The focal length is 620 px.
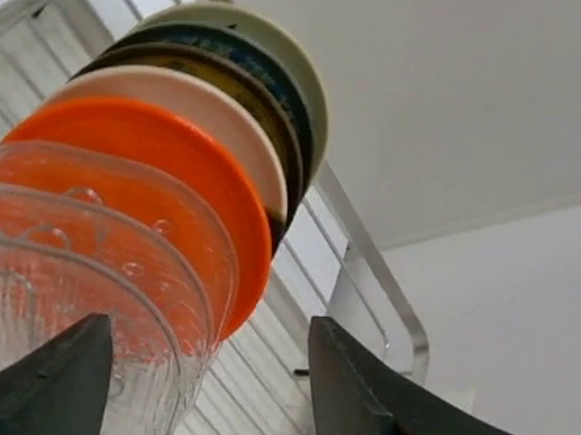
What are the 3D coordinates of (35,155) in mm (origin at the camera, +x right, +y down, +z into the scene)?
(-113, -28, 264)

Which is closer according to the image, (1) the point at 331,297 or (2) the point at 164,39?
(2) the point at 164,39

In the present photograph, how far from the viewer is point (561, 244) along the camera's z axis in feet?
2.050

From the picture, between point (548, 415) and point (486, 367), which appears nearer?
point (548, 415)

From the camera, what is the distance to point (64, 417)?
0.107 metres

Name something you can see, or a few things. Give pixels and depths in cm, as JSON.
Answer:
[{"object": "orange plate", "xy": [189, 167], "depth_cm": 28.3}]

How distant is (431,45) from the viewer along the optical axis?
584 mm

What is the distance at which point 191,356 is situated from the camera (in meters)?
0.257

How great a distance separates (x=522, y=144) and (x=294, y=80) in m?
0.350

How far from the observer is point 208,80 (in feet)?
1.046

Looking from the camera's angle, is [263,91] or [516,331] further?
[516,331]

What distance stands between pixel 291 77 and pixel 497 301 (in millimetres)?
360

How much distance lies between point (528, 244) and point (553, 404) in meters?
0.200

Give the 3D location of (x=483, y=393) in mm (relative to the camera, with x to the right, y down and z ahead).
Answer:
(164, 151, 531)

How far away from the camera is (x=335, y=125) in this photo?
0.663 meters

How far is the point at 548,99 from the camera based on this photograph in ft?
1.928

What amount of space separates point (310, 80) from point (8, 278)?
0.208 m

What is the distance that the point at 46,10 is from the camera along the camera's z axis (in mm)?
390
